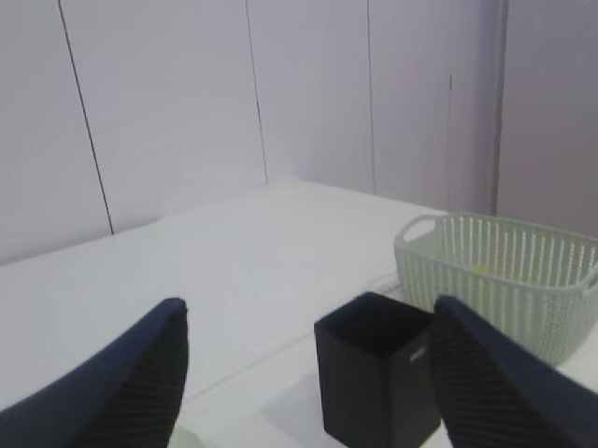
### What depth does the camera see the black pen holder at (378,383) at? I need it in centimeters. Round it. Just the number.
34

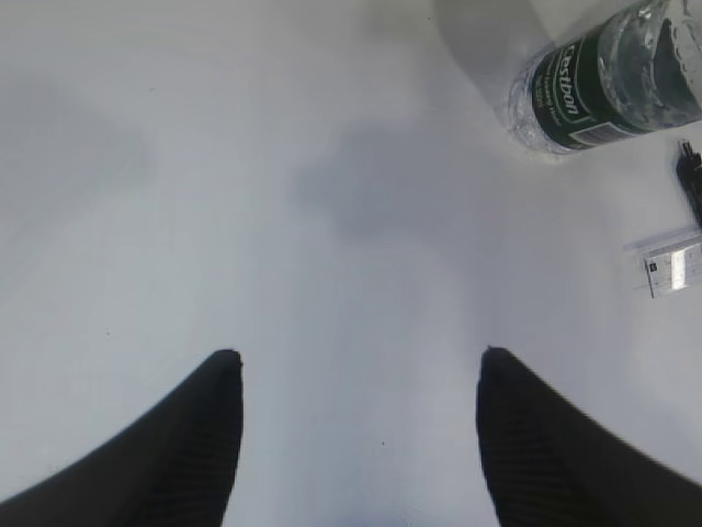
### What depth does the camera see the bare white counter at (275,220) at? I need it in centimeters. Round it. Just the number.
30

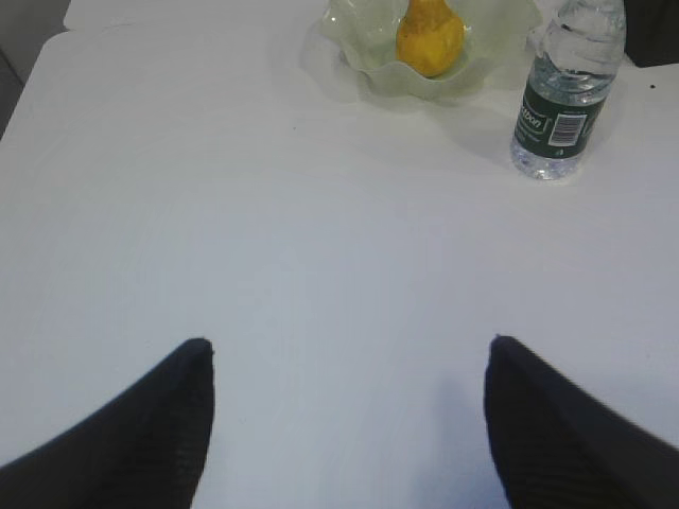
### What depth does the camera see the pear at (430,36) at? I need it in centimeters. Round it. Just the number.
49

